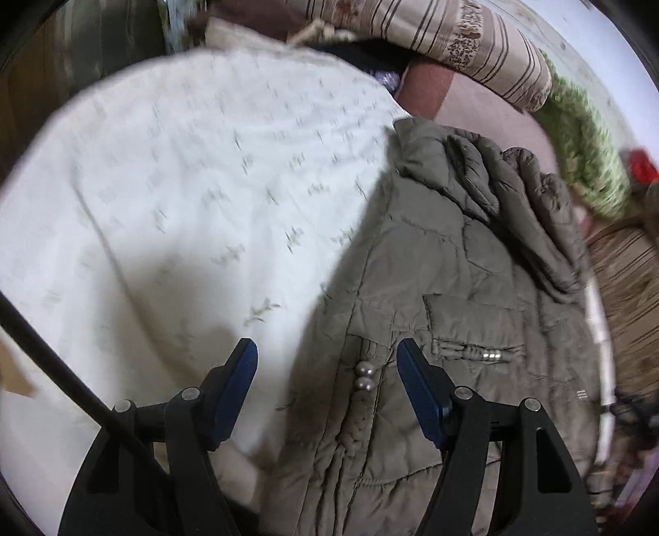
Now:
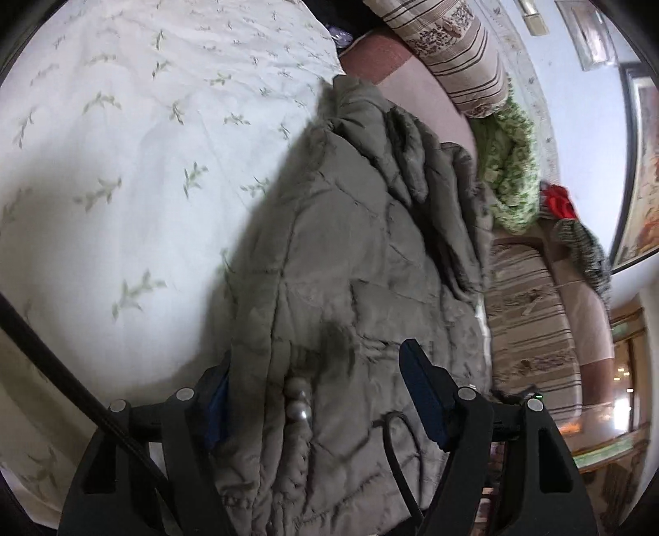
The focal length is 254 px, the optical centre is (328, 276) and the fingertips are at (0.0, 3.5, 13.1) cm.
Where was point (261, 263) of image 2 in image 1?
[344, 286]
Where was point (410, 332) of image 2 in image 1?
[491, 335]
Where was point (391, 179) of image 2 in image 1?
[462, 202]
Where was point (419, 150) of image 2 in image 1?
[478, 168]
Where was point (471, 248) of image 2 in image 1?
[554, 246]
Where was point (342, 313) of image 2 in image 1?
[411, 319]
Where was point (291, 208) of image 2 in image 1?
[366, 247]
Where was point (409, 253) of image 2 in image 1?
[489, 265]
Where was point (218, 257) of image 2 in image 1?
[318, 289]
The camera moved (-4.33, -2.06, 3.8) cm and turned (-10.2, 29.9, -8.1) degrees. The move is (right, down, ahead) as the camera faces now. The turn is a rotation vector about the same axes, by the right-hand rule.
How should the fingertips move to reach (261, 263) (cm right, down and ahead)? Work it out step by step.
In image 1: (344, 286)
Lens distortion: small
Without the rotation = (344, 286) rotated by (10.2, -29.9, 8.1) degrees = (204, 230)
Parallax in x = 204 - 261 = -57 px
Pixels from centre = 204 - 328 = -124 px
Depth = (focal length × move right - pixels from centre × move ahead) / parallax = (254 × (-4.33) - (-124) × 3.8) / (-57) = (-1099.82 - (-471.2)) / (-57) = -628.62 / (-57) = 11.0 cm
Right of the camera = (x - centre x) × depth / focal length = (261 - 328) × 11.0 / 254 = -2.9 cm
Down from the camera = (y - centre y) × depth / focal length = (263 - 276) × 11.0 / 254 = -0.6 cm
Offset = (right, down, depth) - fingertips = (-2.9, -0.6, 11.0) - (0.0, 3.5, 13.1) = (-2.9, -4.1, -2.1) cm
Would closing now pinch that exact spot? no
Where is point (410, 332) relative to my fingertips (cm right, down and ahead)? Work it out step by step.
In image 1: (491, 335)
Lens distortion: too large to triangulate
Estimated depth ≈ 20.1 cm
Right of the camera ≈ 6.9 cm
Down from the camera ≈ 4.6 cm
Offset = (right, down, depth) - fingertips = (6.9, 4.6, 20.1) - (0.0, 3.5, 13.1) = (6.9, 1.1, 7.0) cm
Would closing now pinch that exact spot? no
